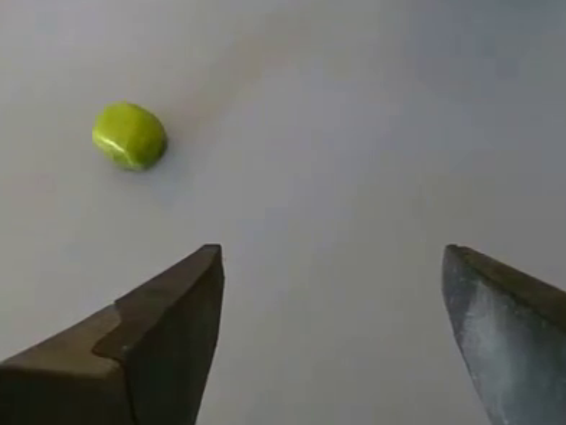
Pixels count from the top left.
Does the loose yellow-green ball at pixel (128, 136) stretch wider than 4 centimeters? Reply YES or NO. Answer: YES
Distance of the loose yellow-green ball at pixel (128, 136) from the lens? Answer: 33.3 centimeters
